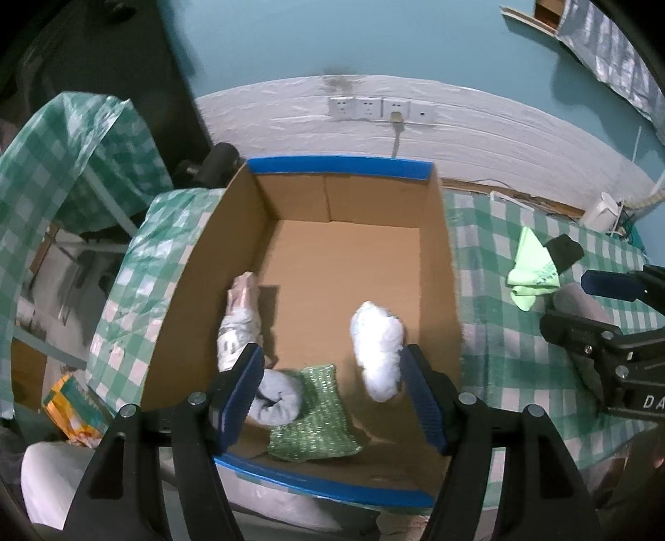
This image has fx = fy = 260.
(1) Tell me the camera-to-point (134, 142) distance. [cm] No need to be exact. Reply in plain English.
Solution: Around 33 centimetres.
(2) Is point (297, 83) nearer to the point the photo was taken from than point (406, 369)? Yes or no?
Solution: no
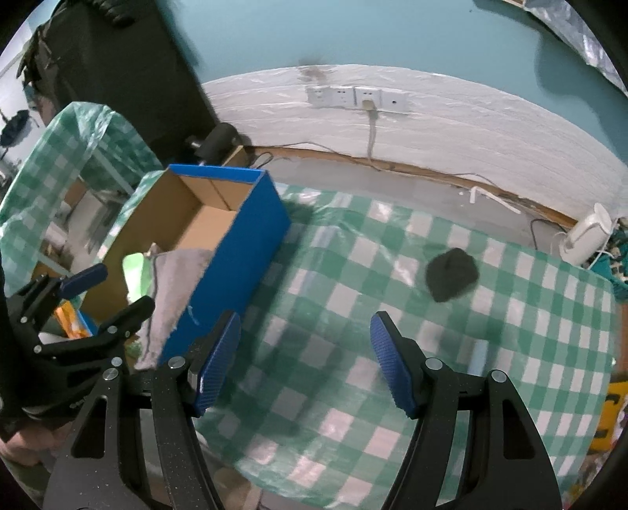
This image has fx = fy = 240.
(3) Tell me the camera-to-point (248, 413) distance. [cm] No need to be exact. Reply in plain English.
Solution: Around 24 centimetres.
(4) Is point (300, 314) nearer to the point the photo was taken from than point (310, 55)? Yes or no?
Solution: yes
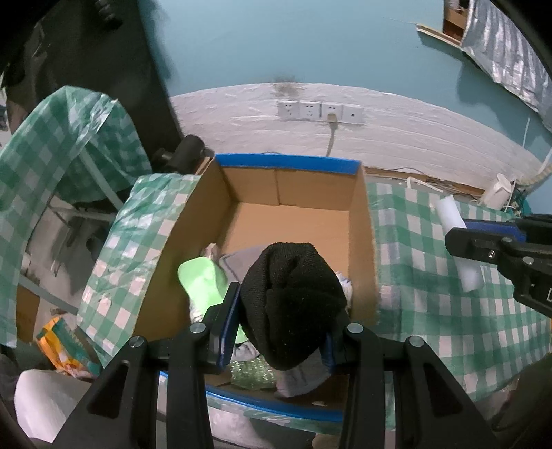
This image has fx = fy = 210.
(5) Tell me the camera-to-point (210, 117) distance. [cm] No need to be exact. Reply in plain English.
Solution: Around 81 centimetres.
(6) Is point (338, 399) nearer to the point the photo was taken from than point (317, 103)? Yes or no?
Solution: yes
